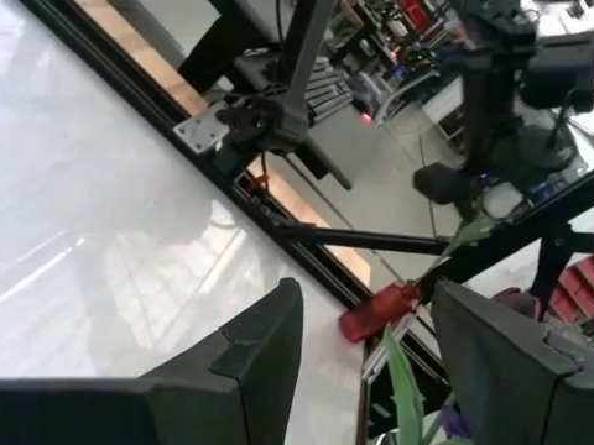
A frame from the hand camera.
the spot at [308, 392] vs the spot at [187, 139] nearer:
the spot at [308, 392]
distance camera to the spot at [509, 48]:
38 cm
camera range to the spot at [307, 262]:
65 cm
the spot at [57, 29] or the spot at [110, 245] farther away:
the spot at [57, 29]
